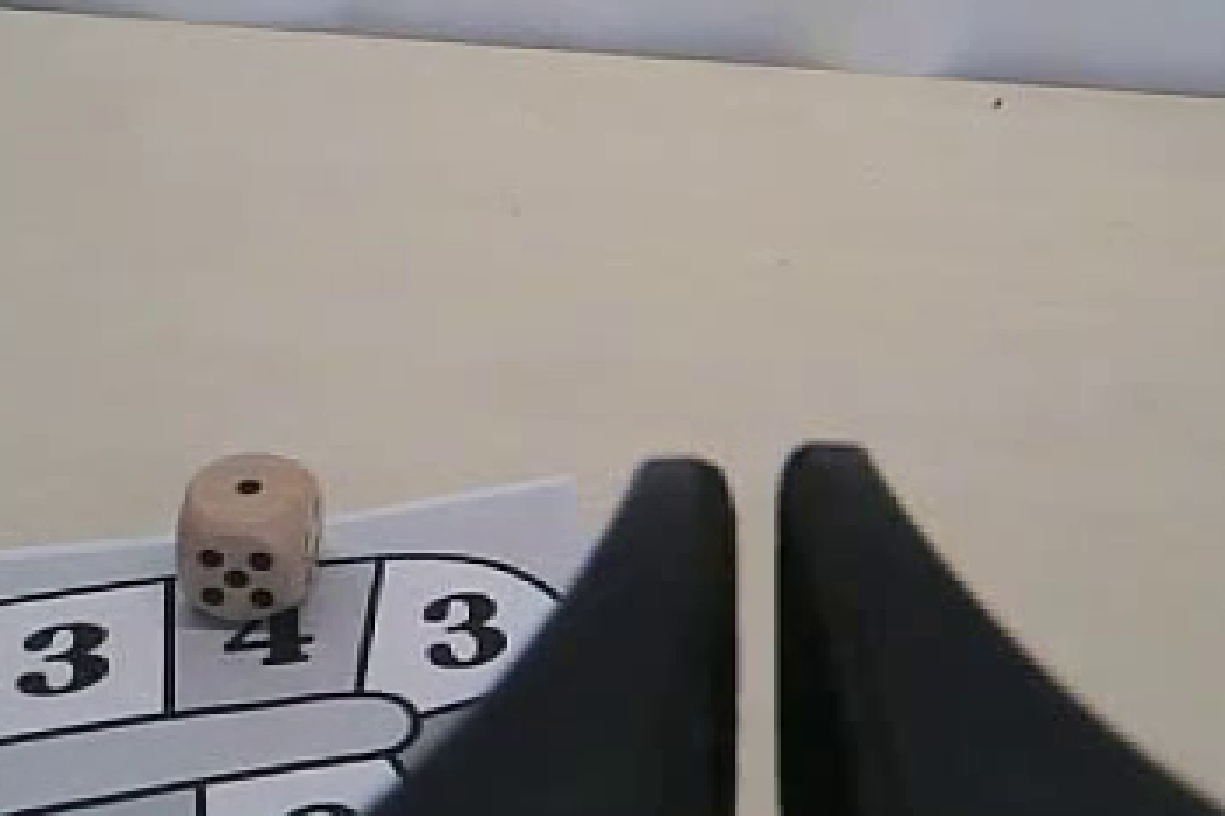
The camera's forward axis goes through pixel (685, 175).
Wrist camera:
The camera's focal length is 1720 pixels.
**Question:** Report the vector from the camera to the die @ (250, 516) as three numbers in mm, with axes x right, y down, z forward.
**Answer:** (-102, 80, 404)

